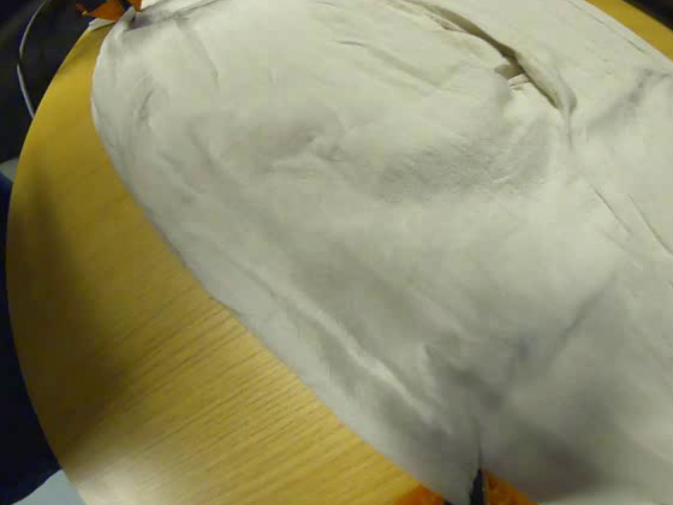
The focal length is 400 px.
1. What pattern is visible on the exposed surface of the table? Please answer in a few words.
Fine wood grain
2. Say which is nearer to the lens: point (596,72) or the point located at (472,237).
The point located at (472,237).
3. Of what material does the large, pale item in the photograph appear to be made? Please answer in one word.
Fabric
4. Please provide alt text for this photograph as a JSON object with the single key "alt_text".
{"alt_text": "A creased, off-white cloth item spread over a curved-edge, wood-look table, with orange and black parts visible at the top left and bottom of the view."}
